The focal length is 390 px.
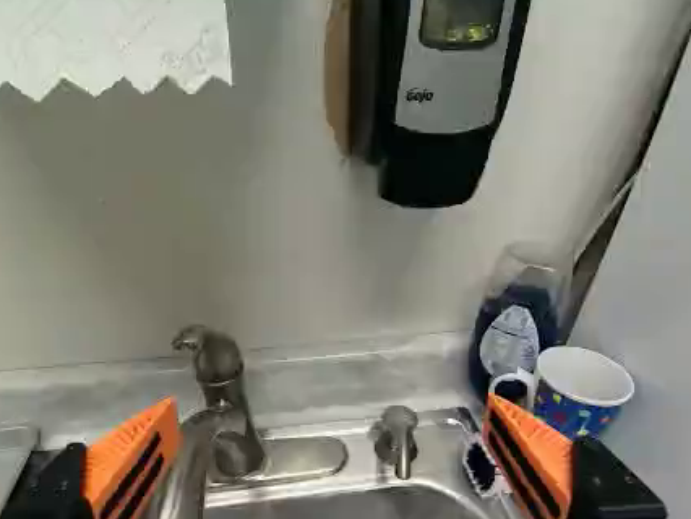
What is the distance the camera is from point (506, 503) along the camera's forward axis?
0.405 m

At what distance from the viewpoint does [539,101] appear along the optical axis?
41.0 centimetres

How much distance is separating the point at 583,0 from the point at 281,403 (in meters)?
0.528

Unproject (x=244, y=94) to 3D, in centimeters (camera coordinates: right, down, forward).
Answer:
(-9.2, -14.6, 37.0)

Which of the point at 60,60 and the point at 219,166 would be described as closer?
the point at 60,60

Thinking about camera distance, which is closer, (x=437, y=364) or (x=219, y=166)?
(x=219, y=166)

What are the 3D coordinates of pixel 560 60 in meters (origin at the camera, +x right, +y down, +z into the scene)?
(0.198, -0.180, 0.394)

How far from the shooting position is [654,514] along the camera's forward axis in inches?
3.85

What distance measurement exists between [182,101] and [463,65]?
0.237 metres

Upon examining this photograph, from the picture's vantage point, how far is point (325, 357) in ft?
1.631

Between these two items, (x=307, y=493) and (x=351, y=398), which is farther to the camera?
(x=351, y=398)

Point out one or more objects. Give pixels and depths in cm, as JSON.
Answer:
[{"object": "blue-patterned cup", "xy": [583, 388], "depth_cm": 39.1}, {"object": "soap dispenser", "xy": [453, 73], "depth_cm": 30.0}, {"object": "small metal knob", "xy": [399, 441], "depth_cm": 44.0}]

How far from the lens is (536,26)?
37.7 cm

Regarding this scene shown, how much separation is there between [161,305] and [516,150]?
429mm

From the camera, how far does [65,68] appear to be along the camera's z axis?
0.559ft

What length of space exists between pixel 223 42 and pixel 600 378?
44.4 centimetres

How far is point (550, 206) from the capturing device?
0.473 metres

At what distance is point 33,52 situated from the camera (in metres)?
0.167
